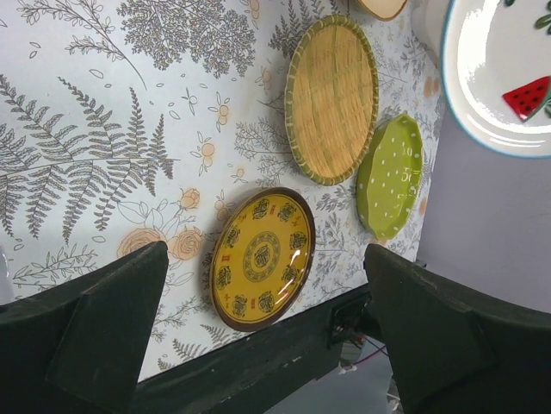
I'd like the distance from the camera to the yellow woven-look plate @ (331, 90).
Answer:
About 380 mm
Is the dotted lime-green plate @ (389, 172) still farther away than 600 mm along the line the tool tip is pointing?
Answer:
No
